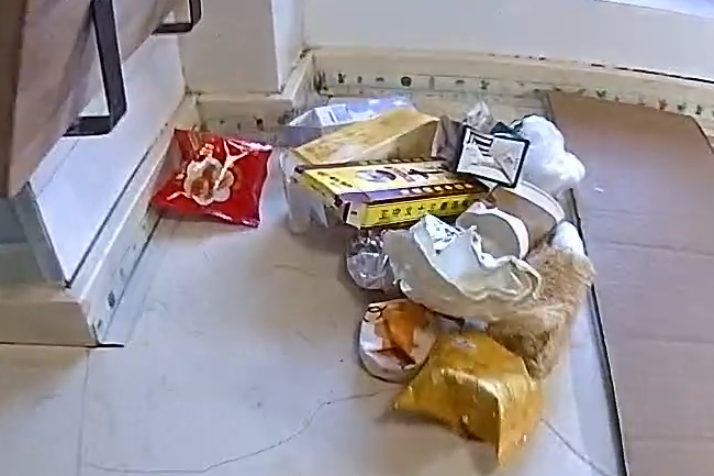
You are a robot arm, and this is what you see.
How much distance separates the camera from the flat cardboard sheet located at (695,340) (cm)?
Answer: 42.4 centimetres
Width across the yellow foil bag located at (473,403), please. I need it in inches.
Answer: 2.9 inches
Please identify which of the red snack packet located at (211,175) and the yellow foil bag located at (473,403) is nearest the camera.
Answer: The yellow foil bag
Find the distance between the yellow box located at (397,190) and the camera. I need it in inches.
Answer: 18.1 inches
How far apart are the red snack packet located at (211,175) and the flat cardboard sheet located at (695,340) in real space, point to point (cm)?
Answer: 37.6 centimetres
